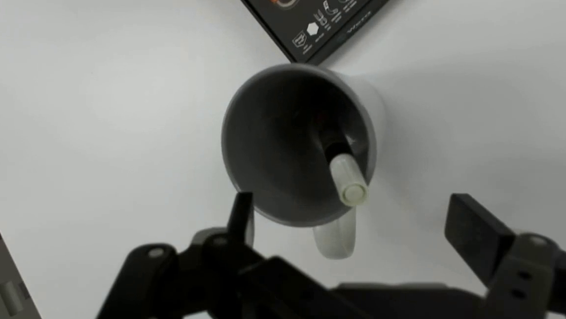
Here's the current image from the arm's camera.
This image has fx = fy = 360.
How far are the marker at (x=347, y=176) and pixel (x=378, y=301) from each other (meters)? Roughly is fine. 0.09 meters or so.
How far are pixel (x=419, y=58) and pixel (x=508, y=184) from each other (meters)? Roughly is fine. 0.12 meters or so.
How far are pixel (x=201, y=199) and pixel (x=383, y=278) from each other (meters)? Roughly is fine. 0.20 meters or so.
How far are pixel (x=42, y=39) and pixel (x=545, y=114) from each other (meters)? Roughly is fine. 0.49 meters or so.
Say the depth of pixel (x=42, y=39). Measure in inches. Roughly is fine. That's 16 inches.
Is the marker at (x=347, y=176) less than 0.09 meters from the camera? No.
